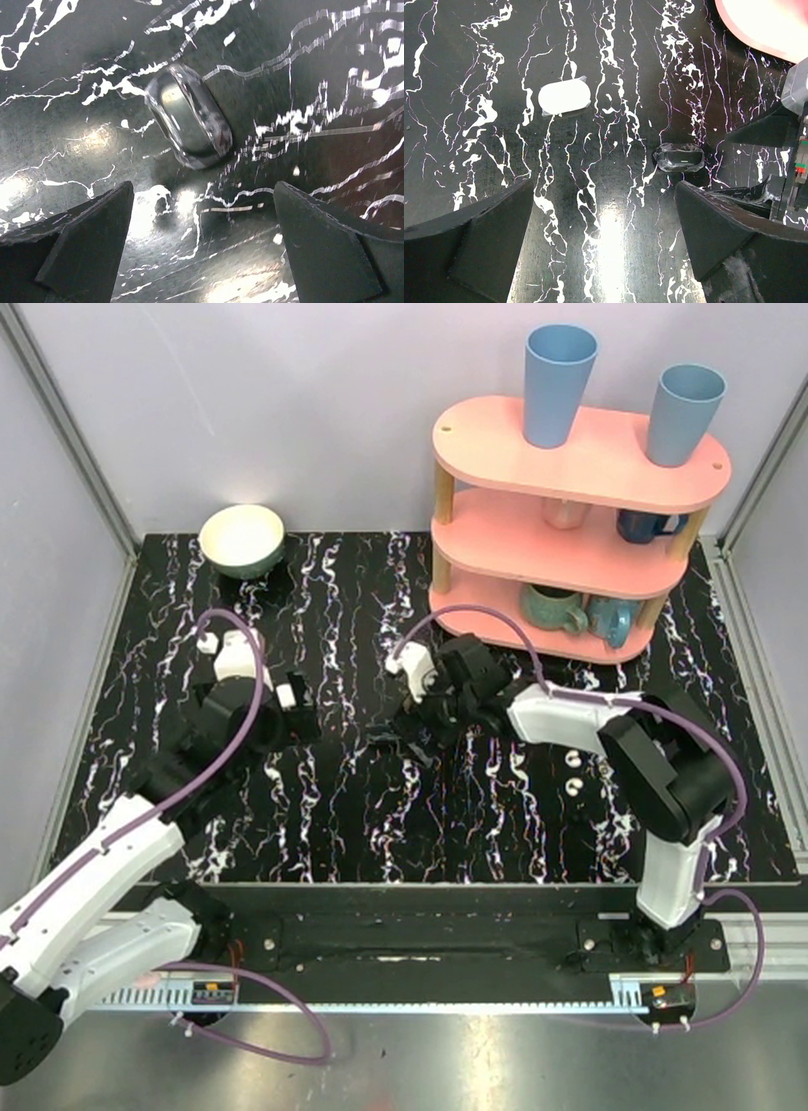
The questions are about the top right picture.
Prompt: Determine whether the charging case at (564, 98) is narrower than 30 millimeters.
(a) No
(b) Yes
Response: a

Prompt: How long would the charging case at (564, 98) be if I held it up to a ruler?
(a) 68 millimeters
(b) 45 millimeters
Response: a

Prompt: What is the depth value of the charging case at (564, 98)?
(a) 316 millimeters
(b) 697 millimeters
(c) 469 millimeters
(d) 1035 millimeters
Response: a

